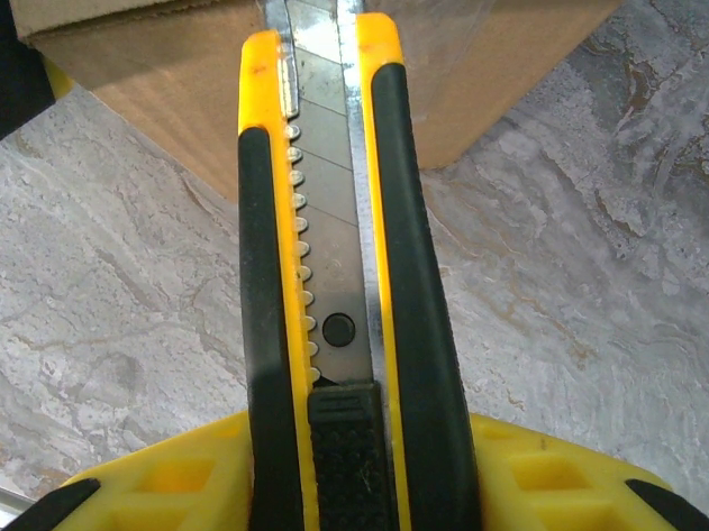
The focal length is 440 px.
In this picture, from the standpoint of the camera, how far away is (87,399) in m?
0.232

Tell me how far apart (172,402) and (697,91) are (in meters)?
0.361

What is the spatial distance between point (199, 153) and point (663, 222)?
10.45 inches

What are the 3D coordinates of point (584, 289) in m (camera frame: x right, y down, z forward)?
(0.136, 0.014, 0.257)

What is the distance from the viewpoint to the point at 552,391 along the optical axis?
0.831ft

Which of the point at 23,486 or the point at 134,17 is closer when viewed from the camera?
the point at 134,17

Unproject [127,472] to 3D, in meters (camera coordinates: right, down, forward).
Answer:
(-0.035, 0.032, 0.067)

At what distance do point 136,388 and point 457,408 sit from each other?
0.218 meters

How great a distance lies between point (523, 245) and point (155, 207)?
209 mm

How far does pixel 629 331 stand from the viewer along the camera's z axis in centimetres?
25.9

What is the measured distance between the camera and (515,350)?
0.828 ft

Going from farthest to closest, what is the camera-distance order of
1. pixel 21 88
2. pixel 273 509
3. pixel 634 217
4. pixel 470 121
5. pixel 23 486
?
1. pixel 634 217
2. pixel 23 486
3. pixel 470 121
4. pixel 21 88
5. pixel 273 509

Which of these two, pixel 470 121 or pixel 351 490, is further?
pixel 470 121

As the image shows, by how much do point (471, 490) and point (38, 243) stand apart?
10.05 inches

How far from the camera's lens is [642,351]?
259mm

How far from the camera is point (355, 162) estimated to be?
75 millimetres

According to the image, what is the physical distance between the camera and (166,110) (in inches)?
5.03

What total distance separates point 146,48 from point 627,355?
0.927 feet

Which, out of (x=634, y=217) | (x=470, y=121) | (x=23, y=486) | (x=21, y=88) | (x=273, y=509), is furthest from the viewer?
(x=634, y=217)

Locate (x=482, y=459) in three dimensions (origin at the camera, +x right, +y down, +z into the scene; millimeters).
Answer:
(20, 31, 69)

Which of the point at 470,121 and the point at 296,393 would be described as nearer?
the point at 296,393

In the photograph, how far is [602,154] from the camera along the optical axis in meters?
0.262

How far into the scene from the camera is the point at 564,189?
25.9 cm
